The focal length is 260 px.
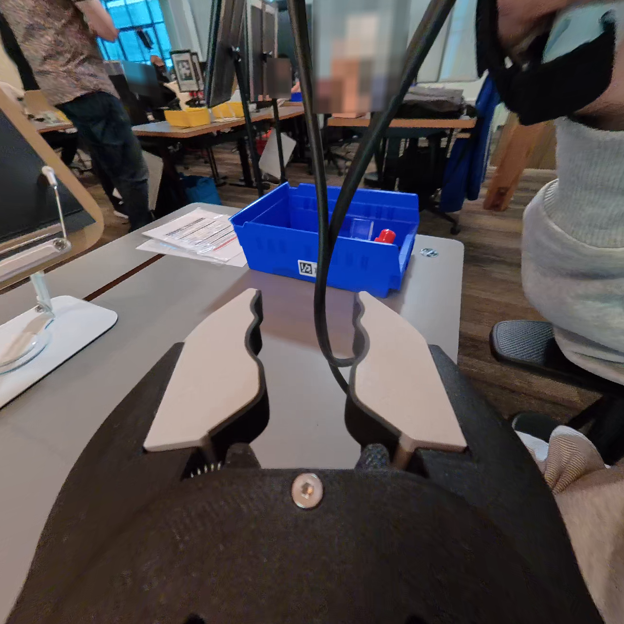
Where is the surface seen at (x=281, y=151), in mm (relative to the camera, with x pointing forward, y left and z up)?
(1324, 155, 810)

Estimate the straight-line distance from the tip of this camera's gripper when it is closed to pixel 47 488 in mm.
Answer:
315

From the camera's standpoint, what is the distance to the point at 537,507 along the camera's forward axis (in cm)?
5.1

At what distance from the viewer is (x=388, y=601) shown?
0.125 ft

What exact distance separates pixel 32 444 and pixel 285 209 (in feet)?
1.756

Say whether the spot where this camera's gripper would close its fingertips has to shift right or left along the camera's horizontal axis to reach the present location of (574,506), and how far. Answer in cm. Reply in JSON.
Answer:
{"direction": "right", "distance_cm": 22.3}

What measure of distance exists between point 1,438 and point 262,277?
1.233ft

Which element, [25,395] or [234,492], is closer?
[234,492]

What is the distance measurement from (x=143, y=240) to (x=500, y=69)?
2.307ft

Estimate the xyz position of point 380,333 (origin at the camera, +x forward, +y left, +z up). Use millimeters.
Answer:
(96, -25, -8)

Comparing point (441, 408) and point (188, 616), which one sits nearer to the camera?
point (188, 616)

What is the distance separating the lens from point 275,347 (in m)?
0.360

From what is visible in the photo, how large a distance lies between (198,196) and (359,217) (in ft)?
7.924

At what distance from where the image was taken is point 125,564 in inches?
1.62

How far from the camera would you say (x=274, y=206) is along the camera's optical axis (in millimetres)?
545

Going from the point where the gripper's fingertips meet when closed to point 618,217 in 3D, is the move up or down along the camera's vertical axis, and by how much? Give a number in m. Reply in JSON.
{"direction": "up", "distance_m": 0.046}

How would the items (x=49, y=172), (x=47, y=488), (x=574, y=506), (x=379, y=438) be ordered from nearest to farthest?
1. (x=379, y=438)
2. (x=574, y=506)
3. (x=47, y=488)
4. (x=49, y=172)

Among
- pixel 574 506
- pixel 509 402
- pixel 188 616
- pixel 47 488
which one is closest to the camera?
pixel 188 616

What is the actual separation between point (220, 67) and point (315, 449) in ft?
3.768

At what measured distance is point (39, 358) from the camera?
35.6 cm

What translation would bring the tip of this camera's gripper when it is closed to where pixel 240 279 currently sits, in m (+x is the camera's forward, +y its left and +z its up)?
(0.339, 0.130, 0.050)

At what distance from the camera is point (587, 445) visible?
30.1cm

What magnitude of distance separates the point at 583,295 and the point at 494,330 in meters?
0.155

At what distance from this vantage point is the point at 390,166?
1.515m

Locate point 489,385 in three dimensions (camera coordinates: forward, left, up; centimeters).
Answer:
(111.2, -75.4, -31.4)

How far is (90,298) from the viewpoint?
0.459 meters
